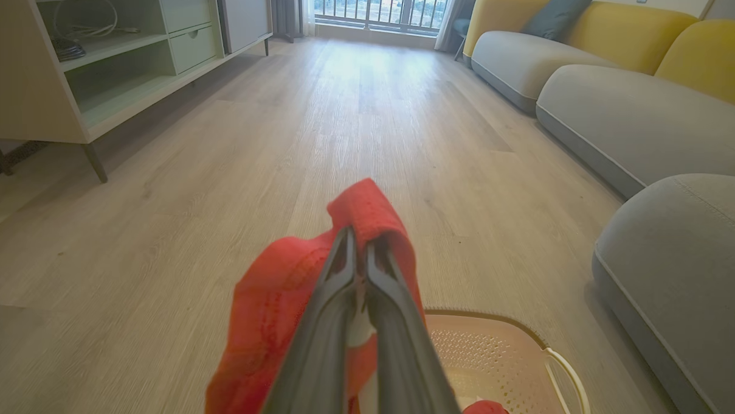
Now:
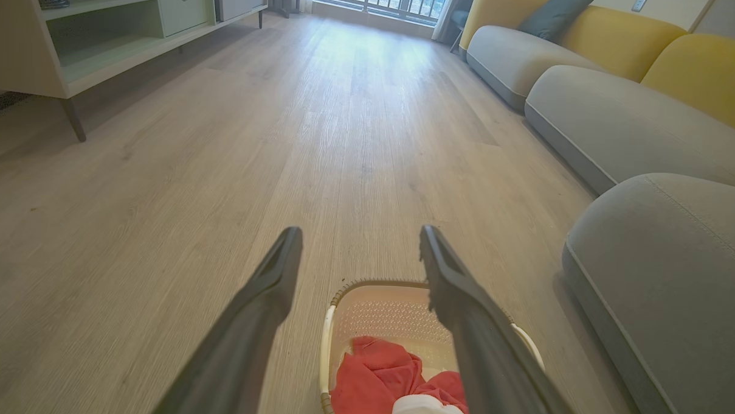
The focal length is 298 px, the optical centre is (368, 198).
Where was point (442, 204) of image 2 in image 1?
[460, 218]
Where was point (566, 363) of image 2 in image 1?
[607, 382]
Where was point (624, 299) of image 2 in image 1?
[663, 311]
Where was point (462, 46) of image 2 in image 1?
[466, 53]
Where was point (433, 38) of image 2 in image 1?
[436, 48]
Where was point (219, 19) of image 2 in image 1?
[227, 52]
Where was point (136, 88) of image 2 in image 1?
[153, 125]
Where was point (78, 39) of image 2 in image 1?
[95, 84]
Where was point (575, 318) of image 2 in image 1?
[612, 330]
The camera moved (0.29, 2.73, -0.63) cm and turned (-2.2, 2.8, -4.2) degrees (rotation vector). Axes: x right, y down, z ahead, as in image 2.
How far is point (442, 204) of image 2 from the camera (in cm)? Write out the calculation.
Match in image 1: (460, 218)
Lens distortion: small
Without the rotation = (460, 218) rotated by (2.2, -2.8, 4.2) degrees = (443, 212)
Disparity in y = 212 − 204 = 8 px, too small to triangulate
Depth ≈ 97.3 cm
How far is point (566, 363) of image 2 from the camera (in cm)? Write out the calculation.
Match in image 1: (607, 382)
Lens distortion: too large to triangulate
Depth ≈ 60.5 cm
